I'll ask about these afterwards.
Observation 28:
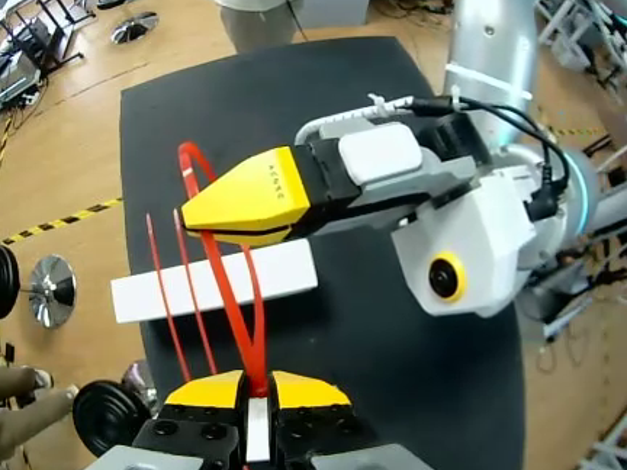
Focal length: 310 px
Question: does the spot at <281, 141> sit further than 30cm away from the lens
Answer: yes

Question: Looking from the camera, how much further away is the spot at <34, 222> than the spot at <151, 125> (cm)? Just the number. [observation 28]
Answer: 66

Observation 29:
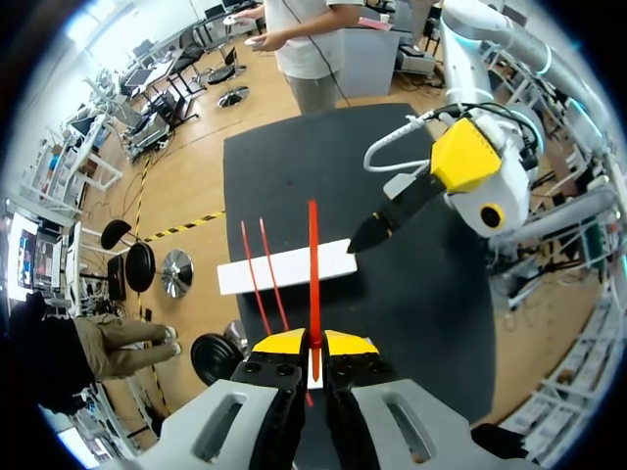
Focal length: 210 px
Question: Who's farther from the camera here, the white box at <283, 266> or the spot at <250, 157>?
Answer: spot at <250, 157>

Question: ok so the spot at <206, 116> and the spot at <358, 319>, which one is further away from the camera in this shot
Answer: spot at <206, 116>

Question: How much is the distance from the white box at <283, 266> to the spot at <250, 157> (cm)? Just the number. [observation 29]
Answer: 39

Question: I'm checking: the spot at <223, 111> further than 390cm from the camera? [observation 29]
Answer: no

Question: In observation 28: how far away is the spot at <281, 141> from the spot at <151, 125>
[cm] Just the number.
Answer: 27

